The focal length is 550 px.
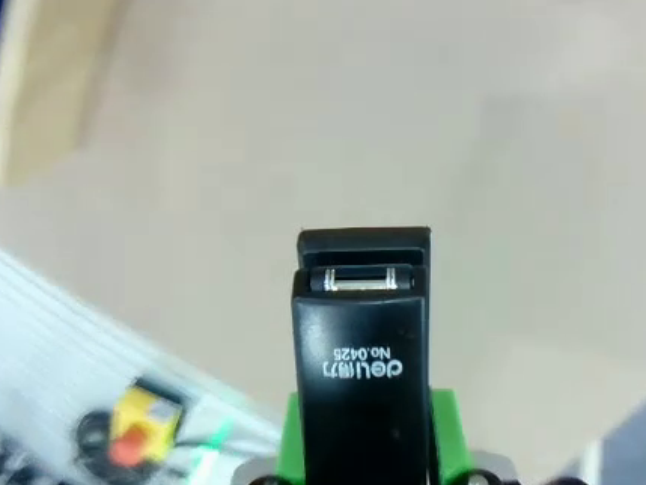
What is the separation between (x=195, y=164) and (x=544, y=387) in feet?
0.985

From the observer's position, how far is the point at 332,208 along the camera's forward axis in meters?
0.351

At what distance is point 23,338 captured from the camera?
0.710 meters

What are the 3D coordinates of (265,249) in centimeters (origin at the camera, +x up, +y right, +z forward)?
(-0.5, -4.0, 37.8)

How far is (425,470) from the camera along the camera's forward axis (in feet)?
0.343

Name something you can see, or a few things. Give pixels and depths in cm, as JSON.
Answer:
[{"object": "stapler", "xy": [362, 378], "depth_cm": 10.3}]

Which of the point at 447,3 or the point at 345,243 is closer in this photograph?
the point at 345,243

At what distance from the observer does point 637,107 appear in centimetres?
27.1

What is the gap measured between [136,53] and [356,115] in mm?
152

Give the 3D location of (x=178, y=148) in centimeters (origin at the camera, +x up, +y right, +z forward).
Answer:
(6.4, -9.8, 35.8)

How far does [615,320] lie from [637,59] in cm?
17.9

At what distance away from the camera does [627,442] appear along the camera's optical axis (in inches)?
55.22

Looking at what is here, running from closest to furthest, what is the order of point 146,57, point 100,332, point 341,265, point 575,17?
point 341,265 → point 575,17 → point 146,57 → point 100,332

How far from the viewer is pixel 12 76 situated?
0.263 meters

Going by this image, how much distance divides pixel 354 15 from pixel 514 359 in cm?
25.8

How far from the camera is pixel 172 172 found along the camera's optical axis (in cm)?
36.7

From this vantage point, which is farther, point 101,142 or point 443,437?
point 101,142

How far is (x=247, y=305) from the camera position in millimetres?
405
